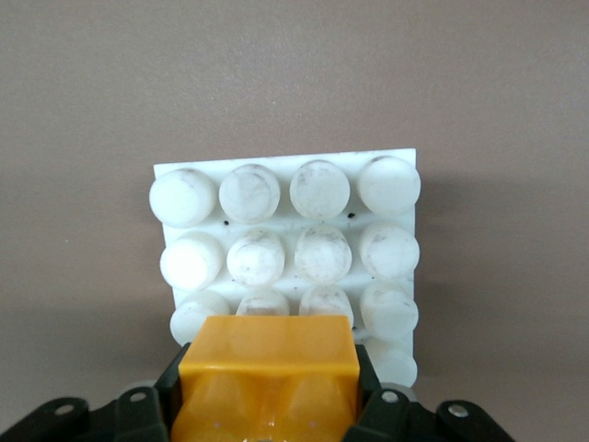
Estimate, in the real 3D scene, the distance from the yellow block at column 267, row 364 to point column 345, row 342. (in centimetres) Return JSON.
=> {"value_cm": 3.2}
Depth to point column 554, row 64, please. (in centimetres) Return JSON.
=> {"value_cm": 16.8}
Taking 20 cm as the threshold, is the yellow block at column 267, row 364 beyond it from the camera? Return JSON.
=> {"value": false}
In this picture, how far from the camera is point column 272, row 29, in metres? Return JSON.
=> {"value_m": 0.165}
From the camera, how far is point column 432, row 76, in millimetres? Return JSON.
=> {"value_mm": 169}
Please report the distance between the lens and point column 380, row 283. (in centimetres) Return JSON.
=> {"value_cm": 18.4}
